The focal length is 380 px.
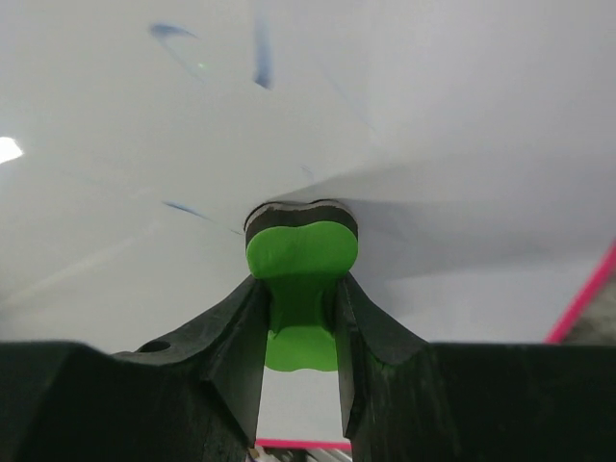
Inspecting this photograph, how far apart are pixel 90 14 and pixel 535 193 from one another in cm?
13.8

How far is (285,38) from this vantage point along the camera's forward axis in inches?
3.77

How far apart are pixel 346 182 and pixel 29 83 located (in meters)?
0.10

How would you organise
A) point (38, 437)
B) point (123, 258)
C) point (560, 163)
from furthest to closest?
point (123, 258), point (560, 163), point (38, 437)

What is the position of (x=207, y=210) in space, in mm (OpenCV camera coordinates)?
(-37, -6, 129)

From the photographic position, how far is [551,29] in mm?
95

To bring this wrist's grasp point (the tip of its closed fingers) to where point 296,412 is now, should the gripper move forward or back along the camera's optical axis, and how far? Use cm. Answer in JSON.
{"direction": "forward", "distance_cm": 5.6}

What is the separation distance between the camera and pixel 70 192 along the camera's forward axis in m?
0.13

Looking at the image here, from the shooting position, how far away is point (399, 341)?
78 mm

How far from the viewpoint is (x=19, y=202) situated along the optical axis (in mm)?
128

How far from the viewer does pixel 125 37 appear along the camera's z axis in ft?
0.32

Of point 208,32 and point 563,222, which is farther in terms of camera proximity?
point 563,222

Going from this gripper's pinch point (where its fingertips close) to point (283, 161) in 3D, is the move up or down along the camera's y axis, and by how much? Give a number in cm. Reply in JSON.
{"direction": "up", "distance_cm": 4.0}

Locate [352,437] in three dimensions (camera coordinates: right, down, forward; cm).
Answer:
(0.7, 3.9, 7.1)

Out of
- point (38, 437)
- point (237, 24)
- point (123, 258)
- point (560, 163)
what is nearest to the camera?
point (38, 437)

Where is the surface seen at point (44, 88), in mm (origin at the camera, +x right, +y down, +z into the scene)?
(-76, -40, 105)

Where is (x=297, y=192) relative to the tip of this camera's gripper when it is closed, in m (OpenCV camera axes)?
(-0.001, -0.030, -0.025)

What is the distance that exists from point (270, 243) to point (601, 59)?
0.10m

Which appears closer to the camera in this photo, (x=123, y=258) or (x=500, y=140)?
(x=500, y=140)

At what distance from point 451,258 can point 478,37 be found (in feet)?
0.24

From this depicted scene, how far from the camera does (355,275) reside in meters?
0.14

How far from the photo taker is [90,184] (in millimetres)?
125

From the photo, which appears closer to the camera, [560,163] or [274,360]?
[560,163]

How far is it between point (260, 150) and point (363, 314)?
0.06 metres

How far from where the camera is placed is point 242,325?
90mm

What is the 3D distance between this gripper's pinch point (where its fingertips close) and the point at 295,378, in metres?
0.07

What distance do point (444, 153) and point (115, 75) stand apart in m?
0.10
